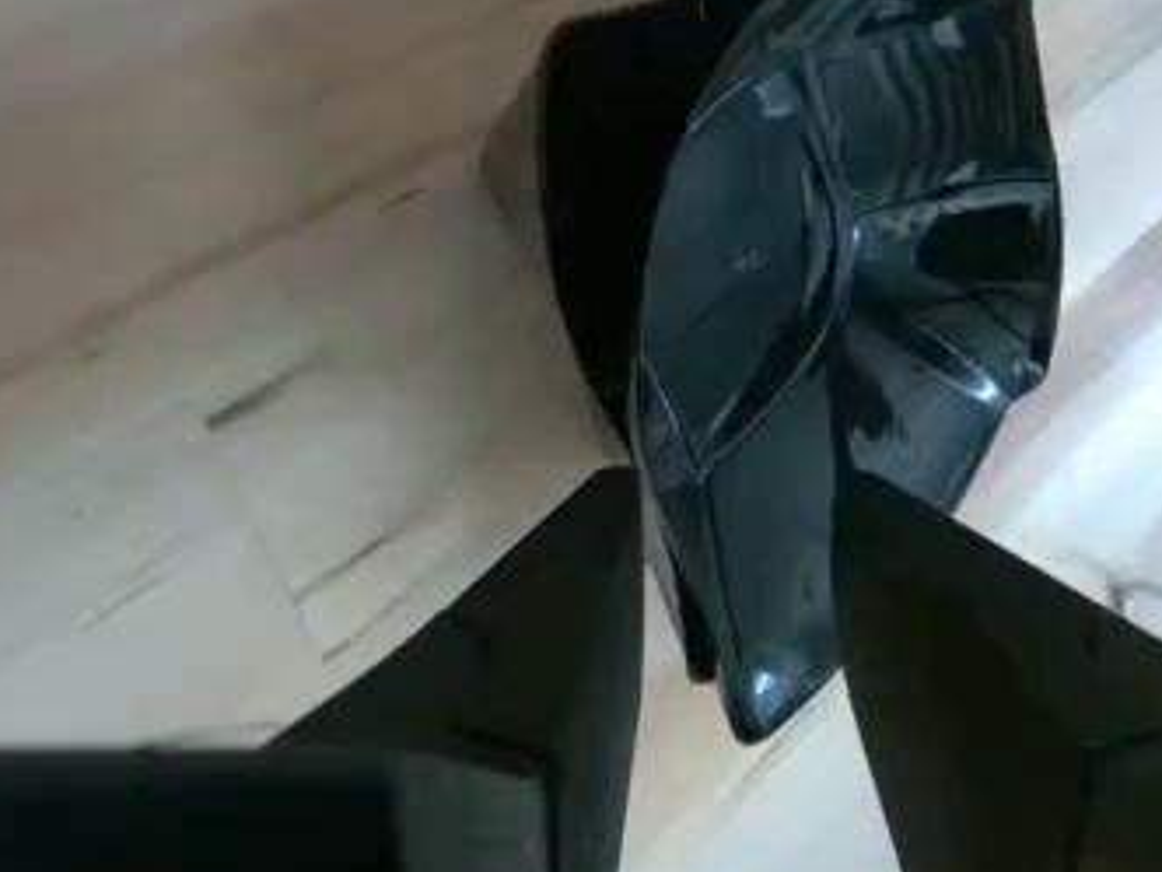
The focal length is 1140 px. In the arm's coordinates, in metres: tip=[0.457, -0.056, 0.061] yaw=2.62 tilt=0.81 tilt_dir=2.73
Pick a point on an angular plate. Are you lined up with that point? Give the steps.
Angular plate: pixel (862, 250)
Spot straight below the gripper: (417, 385)
Offset right in the image: about 0.038 m
Offset up in the image: about 0.018 m
Image right, in the arm's axes = (cos(yaw), sin(yaw)) = (cos(2.62), sin(2.62)) = (-0.867, 0.498)
Image up, in the arm's axes = (-sin(yaw), cos(yaw)) = (-0.498, -0.867)
Move = offset right * image right + offset up * image up = 0.038 * (-0.867, 0.498) + 0.018 * (-0.498, -0.867) = (-0.042, 0.003) m
Goal = tip + move = (0.457, -0.056) + (-0.042, 0.003) = (0.415, -0.053) m
Length of the move = sqrt((-0.042)^2 + 0.003^2) = 0.042 m
Lined up (within 0.02 m)? 0.042 >= 0.02, so no
